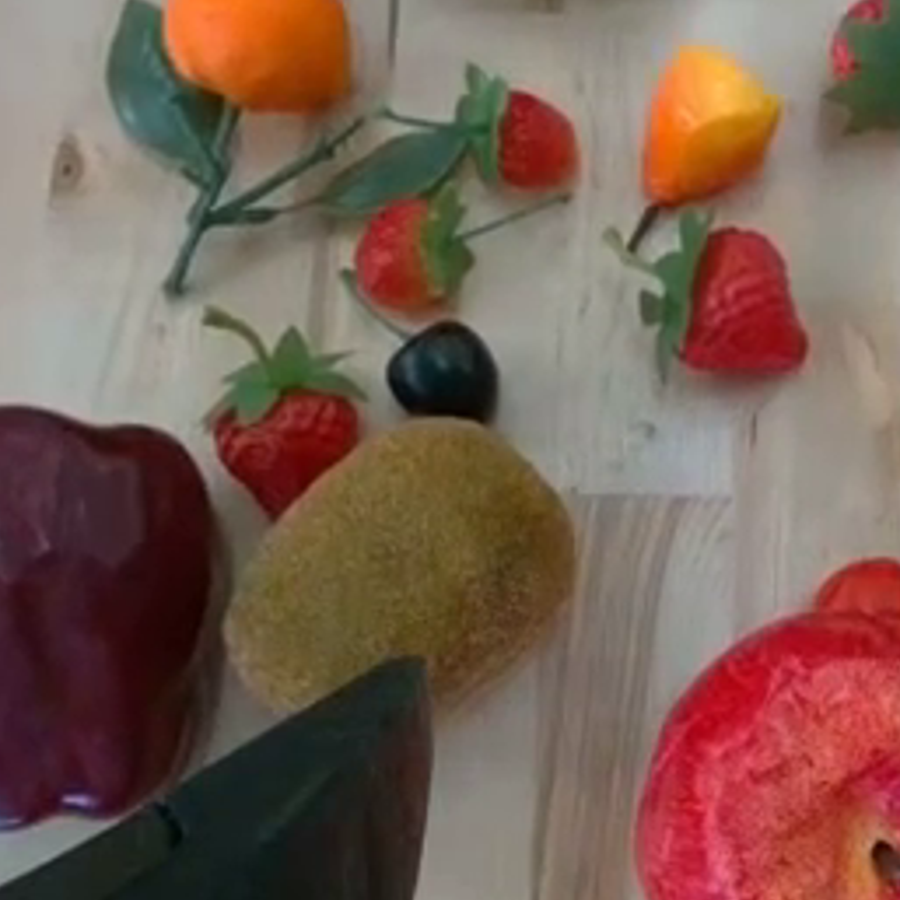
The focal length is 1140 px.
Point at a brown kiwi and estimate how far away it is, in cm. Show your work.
Location: (421, 558)
Edge pixels: (267, 703), (532, 468)
Apparent span = sqrt((532 - 267)**2 + (703 - 468)**2) = 354 px
Physical span ~ 6.8 cm
Distance = focal length * physical span / apparent span = 1140 * 6.8 / 354 = 21.9 cm
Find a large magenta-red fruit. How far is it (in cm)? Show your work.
Location: (47, 541)
Edge pixels: (43, 411), (43, 817)
Apparent span = 817 - 411 = 406 px
Physical span ~ 7.7 cm
Distance = focal length * physical span / apparent span = 1140 * 7.7 / 406 = 21.6 cm
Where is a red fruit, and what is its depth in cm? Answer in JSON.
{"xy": [817, 845], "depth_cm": 18.4}
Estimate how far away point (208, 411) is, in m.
0.274
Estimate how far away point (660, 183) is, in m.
0.273
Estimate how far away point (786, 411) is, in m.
0.267
